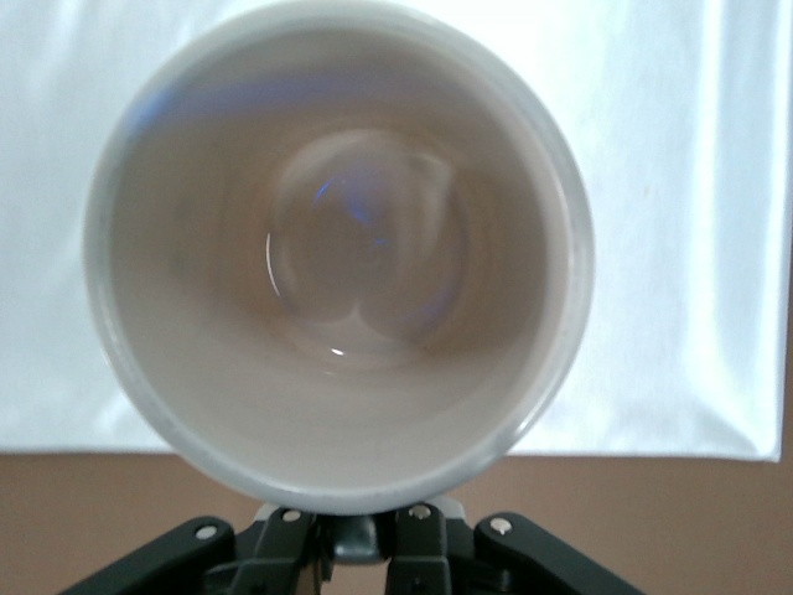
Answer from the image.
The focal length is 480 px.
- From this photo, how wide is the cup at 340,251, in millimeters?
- 104 mm
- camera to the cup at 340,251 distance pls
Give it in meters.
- 0.174 m
